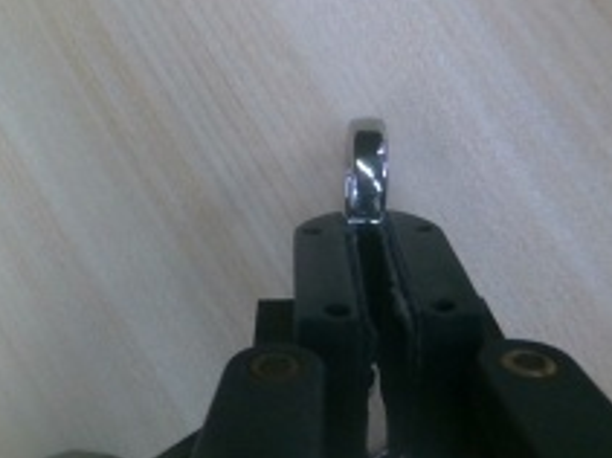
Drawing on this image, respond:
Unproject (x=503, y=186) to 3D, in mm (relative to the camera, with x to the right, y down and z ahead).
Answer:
(39, -8, 124)

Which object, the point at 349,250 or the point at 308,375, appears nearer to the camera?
the point at 308,375

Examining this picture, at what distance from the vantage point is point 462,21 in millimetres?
123

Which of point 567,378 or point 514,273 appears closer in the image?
point 567,378

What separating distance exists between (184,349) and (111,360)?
1.6cm

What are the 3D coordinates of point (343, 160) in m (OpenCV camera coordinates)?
(0.007, -0.014, 0.125)

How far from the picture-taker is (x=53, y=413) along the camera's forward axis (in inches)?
5.26

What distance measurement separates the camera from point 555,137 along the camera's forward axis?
0.123 m

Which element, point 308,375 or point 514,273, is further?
point 514,273

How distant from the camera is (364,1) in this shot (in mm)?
124

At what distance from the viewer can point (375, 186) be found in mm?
116

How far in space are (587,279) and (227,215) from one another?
0.239ft

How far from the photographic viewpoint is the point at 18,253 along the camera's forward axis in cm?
13.2

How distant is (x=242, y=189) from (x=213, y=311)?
0.084 ft

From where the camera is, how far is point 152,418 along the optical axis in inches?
5.20

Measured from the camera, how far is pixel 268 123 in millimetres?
127
